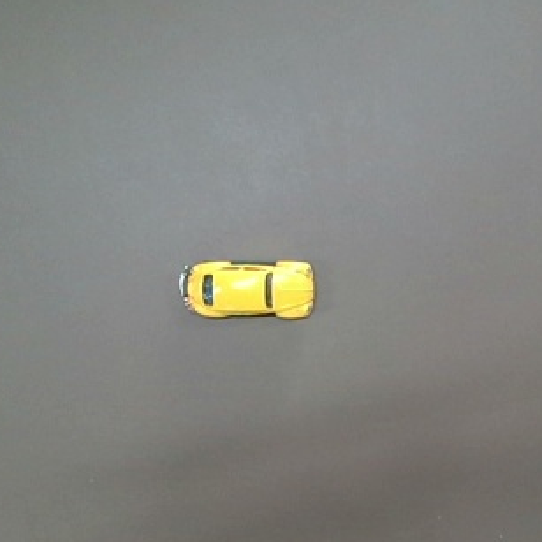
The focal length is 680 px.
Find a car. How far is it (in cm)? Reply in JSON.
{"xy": [247, 289], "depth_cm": 56.2}
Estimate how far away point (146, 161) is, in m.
0.569
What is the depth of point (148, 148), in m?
0.568
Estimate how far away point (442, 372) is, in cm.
60.3
